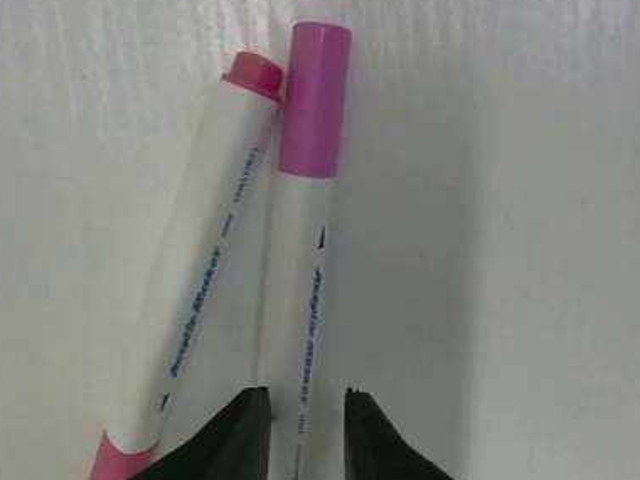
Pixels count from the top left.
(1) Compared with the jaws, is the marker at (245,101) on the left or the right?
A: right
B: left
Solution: B
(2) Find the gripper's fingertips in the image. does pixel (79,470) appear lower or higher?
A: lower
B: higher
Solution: A
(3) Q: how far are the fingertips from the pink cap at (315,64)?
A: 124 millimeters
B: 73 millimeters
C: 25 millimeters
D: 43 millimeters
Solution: B
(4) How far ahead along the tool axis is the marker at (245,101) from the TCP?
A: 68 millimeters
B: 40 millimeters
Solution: B
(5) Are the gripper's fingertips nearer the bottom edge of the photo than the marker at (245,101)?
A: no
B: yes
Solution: B
